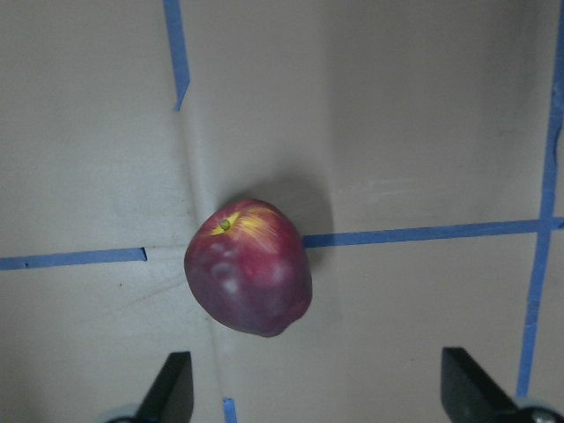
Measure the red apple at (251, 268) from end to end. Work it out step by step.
Physical size: about 8.2 cm
Opposite edges: (204, 222), (300, 317)
Apparent size = sqrt((300 - 204)^2 + (317 - 222)^2) = 135 px
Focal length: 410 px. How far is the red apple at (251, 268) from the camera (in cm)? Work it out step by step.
Distance = focal length * physical size / apparent size = 410 * 8.2 / 135 = 24.9 cm
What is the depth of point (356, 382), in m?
0.338
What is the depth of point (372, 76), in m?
0.260
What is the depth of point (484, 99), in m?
0.265
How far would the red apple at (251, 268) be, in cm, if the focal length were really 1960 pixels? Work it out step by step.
Distance = focal length * physical size / apparent size = 1960 * 8.2 / 135 = 119.1 cm
